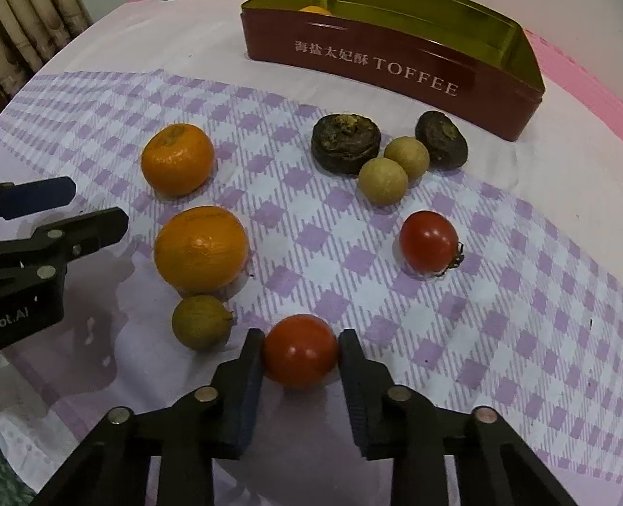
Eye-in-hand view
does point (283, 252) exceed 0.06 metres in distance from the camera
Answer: Yep
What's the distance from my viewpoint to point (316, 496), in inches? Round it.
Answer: 4 inches
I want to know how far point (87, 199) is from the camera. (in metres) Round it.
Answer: 0.16 metres
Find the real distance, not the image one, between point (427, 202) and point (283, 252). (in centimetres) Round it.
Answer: 8 centimetres
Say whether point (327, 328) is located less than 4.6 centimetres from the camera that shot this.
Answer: Nope
